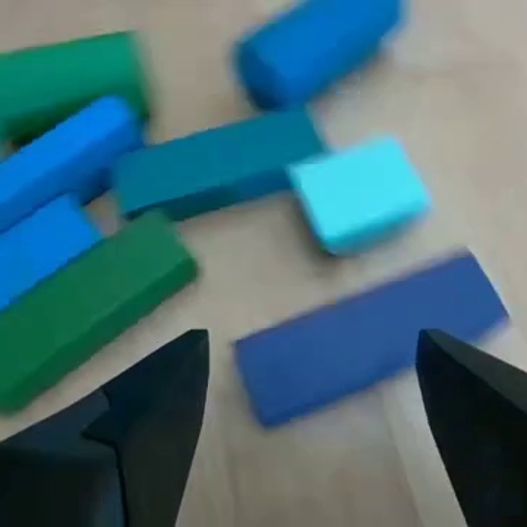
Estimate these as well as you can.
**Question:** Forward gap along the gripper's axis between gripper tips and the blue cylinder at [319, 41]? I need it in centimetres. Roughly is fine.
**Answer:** Roughly 8 centimetres.

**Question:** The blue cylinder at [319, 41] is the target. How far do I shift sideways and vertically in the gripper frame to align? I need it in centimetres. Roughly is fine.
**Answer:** Right: 1 centimetre and up: 7 centimetres.

